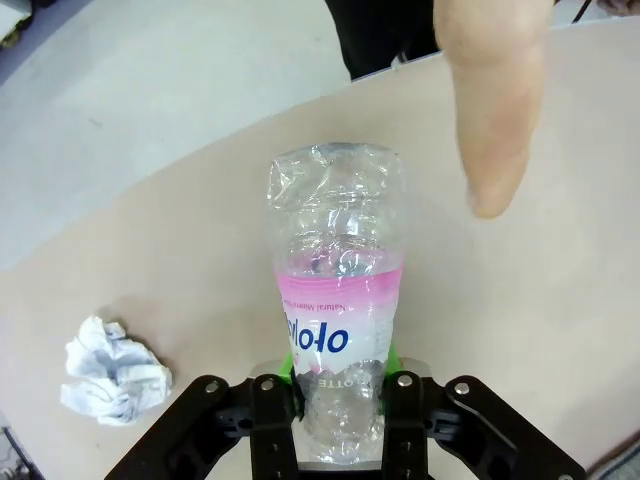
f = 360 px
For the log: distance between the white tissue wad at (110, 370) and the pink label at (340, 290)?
139 millimetres.
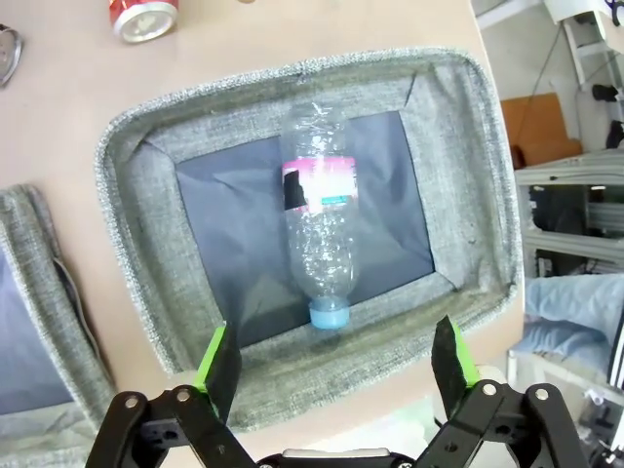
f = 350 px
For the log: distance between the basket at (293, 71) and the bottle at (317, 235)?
116 millimetres.
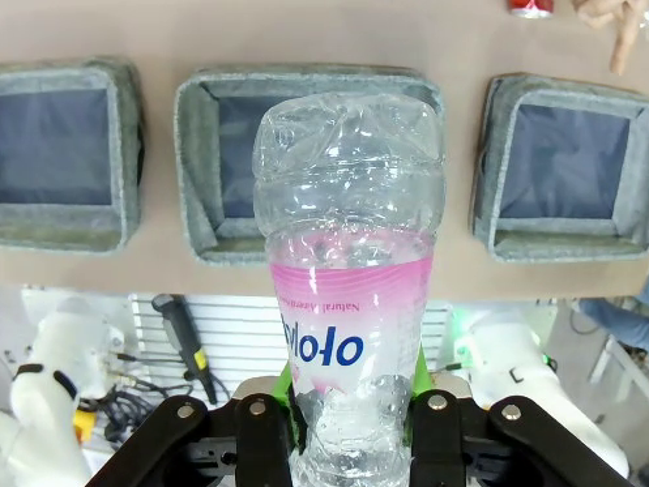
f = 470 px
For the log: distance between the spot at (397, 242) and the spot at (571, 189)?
616 millimetres.
